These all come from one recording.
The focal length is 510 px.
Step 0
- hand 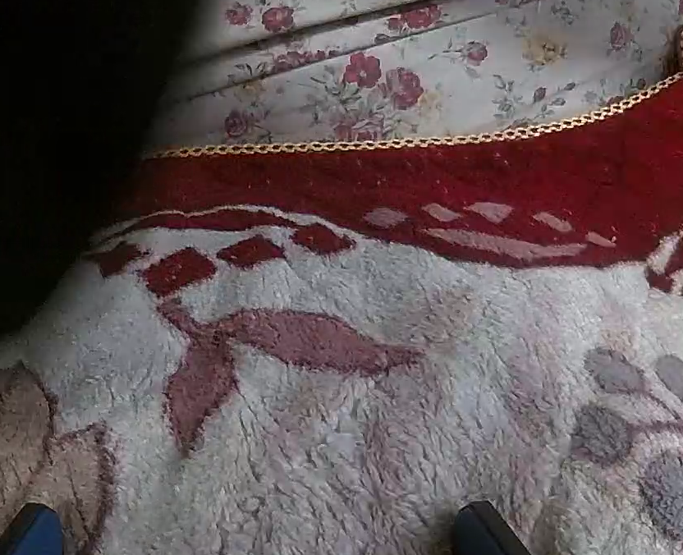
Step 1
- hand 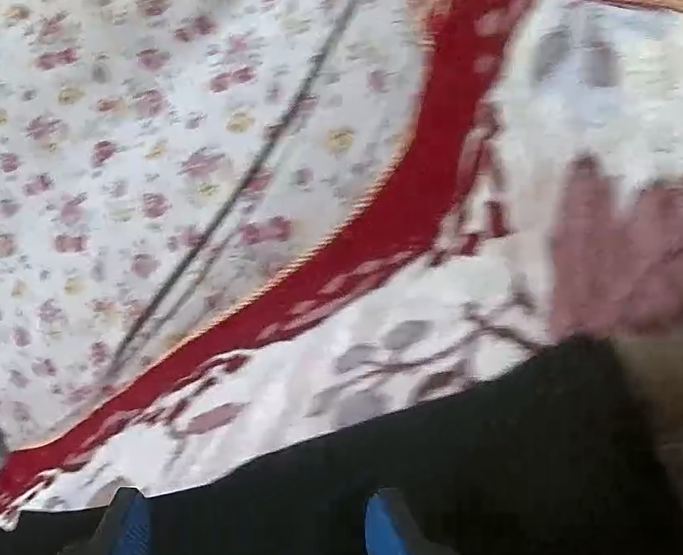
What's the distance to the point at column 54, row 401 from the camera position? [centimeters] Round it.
54 cm.

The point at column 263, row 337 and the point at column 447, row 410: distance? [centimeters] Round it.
22 cm.

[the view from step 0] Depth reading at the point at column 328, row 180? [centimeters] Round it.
26 cm.

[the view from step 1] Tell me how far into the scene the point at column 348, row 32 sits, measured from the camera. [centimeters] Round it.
41 cm.

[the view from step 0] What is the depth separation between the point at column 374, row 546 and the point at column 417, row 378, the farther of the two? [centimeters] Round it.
4 cm.

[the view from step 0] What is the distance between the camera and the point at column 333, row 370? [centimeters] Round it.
14 cm.

